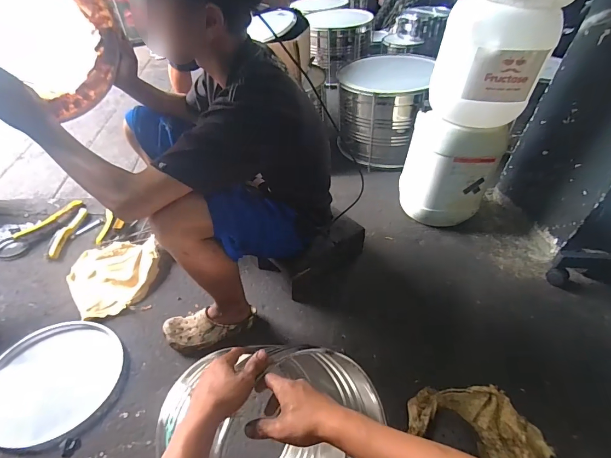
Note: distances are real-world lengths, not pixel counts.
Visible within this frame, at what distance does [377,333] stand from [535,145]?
3.009ft

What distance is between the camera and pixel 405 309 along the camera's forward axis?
1.016m

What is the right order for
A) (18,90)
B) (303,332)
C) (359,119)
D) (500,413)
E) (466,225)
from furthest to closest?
(359,119)
(466,225)
(303,332)
(500,413)
(18,90)

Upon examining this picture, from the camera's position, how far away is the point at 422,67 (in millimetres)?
1659

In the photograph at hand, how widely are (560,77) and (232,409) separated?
137.4 cm

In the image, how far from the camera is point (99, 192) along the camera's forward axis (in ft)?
2.021

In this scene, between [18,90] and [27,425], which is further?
[27,425]

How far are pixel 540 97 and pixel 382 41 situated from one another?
1418 millimetres

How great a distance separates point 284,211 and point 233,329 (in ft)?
1.195

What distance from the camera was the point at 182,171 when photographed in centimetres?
64.8

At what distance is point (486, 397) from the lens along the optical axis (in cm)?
79.7

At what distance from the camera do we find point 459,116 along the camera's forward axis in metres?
1.113

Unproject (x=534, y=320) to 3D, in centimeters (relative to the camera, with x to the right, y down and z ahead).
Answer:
(71.8, 28.8, 107.6)

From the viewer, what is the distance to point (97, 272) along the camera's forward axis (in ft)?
3.615

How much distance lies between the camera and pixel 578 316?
3.212 ft

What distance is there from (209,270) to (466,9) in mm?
1013

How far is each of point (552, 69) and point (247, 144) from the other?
1114 mm

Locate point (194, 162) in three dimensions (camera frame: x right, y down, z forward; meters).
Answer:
(-0.203, -0.120, 0.651)

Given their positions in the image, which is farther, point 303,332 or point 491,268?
point 491,268

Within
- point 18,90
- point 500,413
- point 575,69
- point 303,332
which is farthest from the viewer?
point 575,69

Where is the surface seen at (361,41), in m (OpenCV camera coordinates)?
(0.383, -1.276, 2.458)

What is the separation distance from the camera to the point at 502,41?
3.077ft

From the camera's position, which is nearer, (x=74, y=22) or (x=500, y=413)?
(x=74, y=22)
